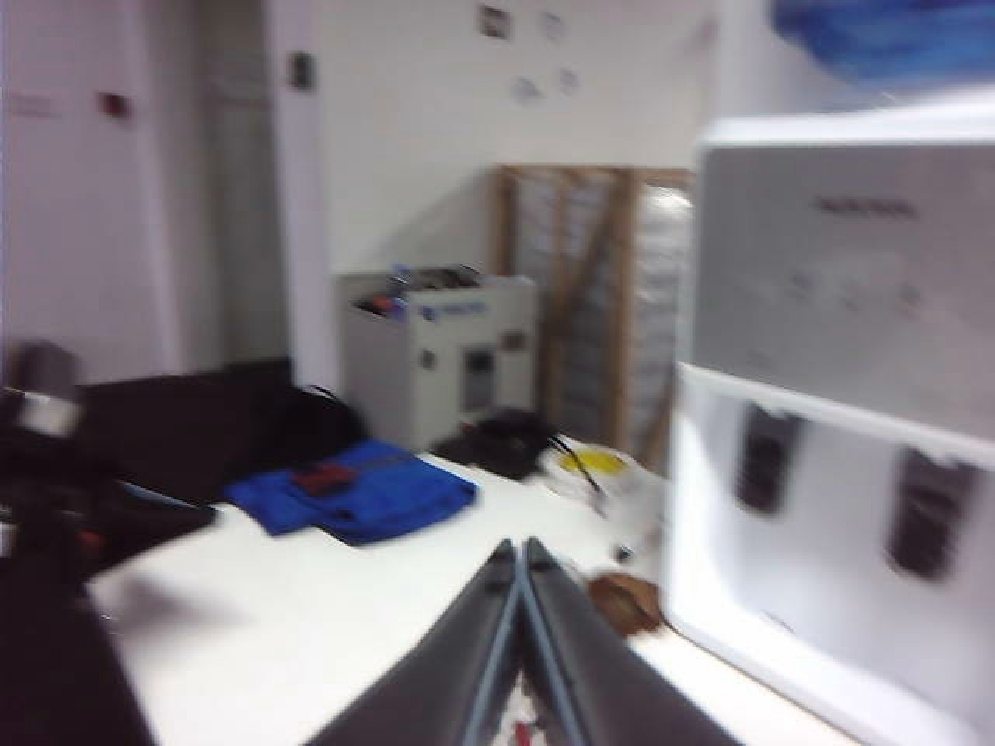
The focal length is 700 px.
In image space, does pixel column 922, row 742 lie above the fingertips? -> No.
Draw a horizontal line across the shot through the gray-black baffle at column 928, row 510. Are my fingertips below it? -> Yes.
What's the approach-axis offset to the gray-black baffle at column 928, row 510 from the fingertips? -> 25.1 cm in the pointing direction.
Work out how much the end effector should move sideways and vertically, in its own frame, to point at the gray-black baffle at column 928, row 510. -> Move 24.8 cm to the right and 20.1 cm down.
